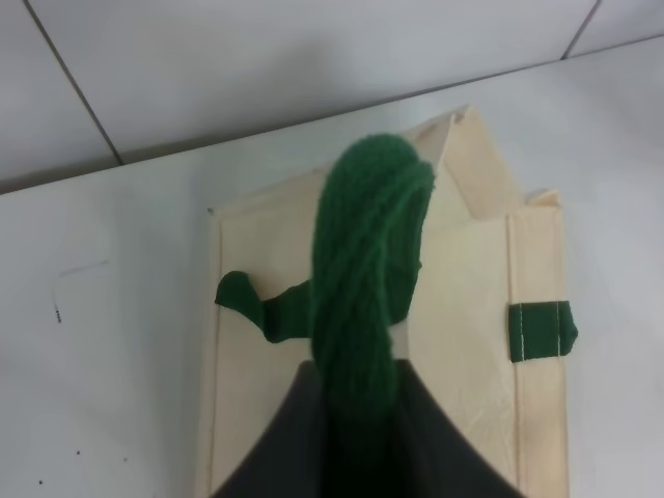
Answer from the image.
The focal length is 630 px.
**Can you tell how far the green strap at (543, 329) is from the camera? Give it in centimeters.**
~49 cm.

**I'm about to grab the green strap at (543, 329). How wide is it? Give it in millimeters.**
~42 mm.

